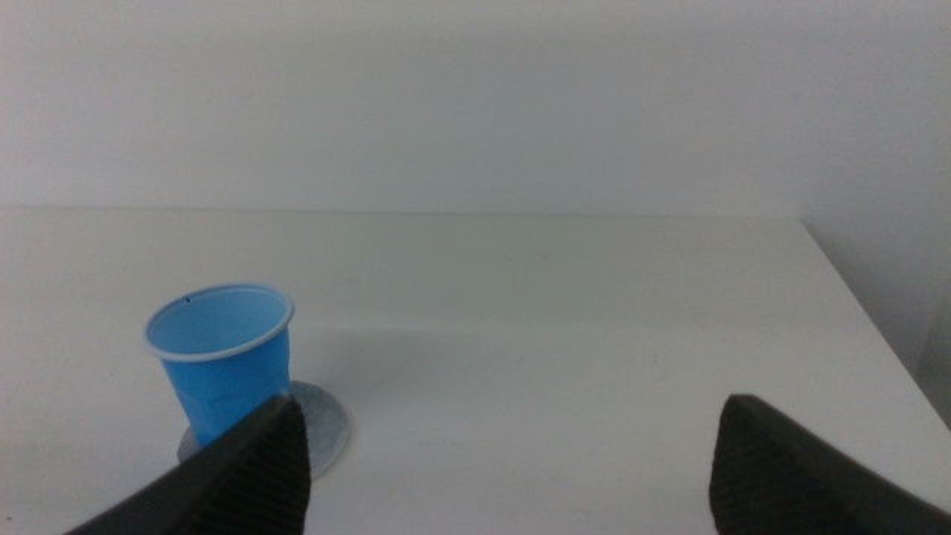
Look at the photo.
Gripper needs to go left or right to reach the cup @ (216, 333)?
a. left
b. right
a
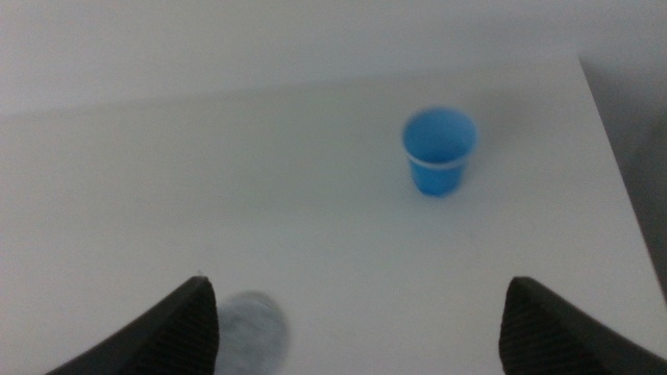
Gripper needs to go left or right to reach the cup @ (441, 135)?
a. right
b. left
a
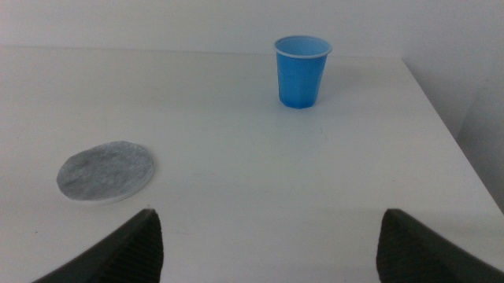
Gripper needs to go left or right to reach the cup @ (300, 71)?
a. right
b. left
a
